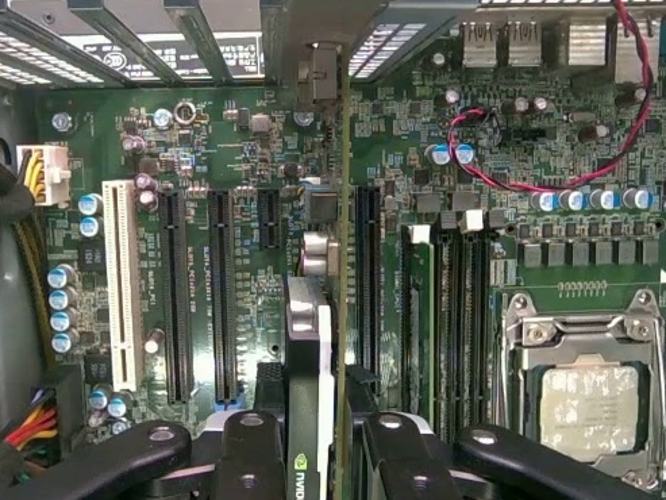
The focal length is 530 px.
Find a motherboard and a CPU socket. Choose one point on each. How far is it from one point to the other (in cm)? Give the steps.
Motherboard: pixel (520, 311), depth ~ 23.0 cm
CPU socket: pixel (582, 376), depth ~ 22.9 cm
Offset in the image plane ~ 3.9 cm
Depth offset = 23.0 - 22.9 = 0.1 cm
Distance = sqrt(offset in the image plane**2 + depth offset**2) = sqrt(3.9**2 + 0.1**2) = 3.9 cm
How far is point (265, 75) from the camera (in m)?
0.21
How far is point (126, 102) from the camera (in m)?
0.22
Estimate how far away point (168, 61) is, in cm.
17.5
